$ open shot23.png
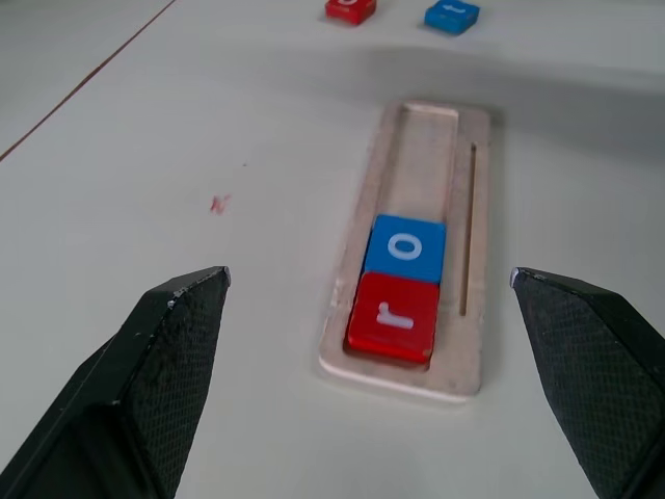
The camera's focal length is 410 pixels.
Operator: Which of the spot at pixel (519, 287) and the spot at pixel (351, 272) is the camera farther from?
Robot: spot at pixel (351, 272)
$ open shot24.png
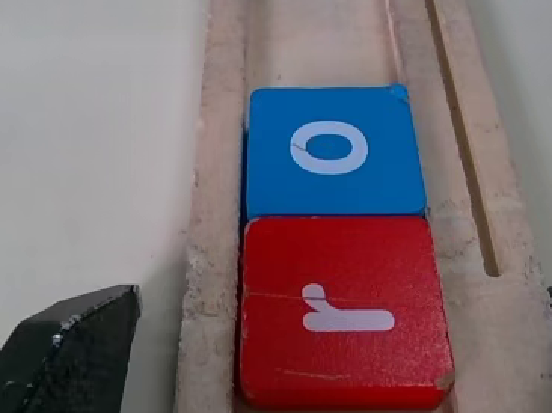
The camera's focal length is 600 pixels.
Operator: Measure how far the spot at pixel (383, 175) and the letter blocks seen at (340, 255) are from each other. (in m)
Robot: 0.019
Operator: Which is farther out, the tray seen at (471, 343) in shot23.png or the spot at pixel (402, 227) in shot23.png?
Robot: spot at pixel (402, 227) in shot23.png
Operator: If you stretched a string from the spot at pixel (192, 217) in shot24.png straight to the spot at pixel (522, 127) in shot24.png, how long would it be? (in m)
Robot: 0.075
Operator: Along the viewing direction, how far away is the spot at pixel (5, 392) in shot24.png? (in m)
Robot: 0.064
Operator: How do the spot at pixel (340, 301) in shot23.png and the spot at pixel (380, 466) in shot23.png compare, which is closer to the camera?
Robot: spot at pixel (380, 466) in shot23.png
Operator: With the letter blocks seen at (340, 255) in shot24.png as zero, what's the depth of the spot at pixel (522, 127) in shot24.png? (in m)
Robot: 0.033
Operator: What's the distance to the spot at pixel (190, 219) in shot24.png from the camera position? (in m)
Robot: 0.107
